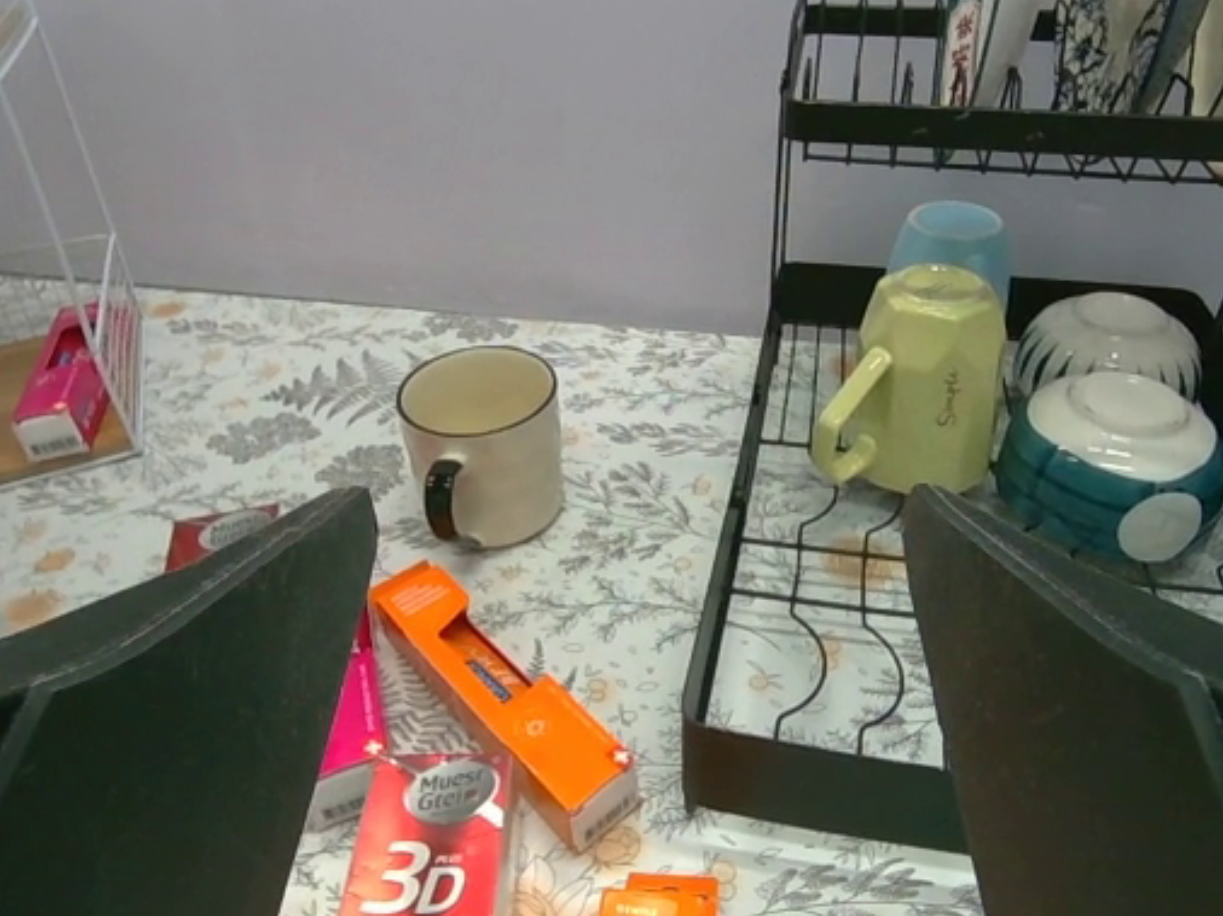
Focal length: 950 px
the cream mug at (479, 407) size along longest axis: 117 mm
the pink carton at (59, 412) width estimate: 51 mm
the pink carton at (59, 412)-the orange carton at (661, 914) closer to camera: the orange carton
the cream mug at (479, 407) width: 81 mm
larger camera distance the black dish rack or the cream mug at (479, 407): the cream mug
